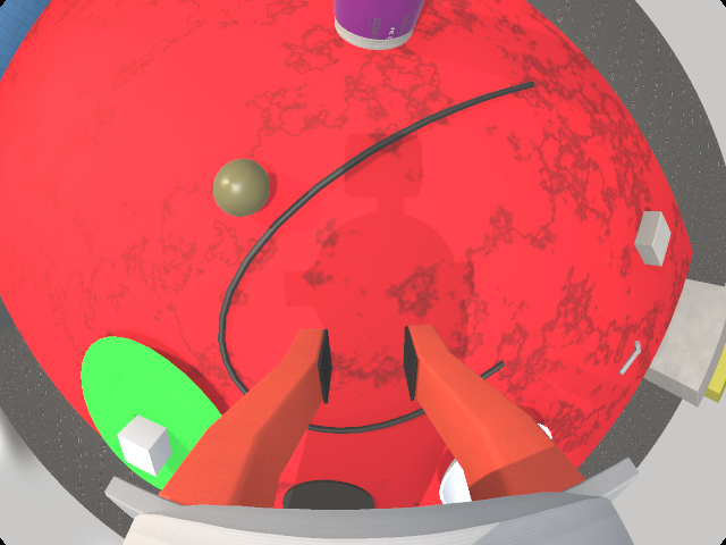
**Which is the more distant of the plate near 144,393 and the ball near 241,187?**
The plate is the more distant one.

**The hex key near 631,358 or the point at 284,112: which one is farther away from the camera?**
Probably the hex key near 631,358.

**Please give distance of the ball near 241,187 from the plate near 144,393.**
Close to 229 mm.

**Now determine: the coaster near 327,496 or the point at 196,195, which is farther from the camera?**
The coaster near 327,496, I'd say.

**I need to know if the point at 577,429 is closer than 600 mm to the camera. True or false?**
true

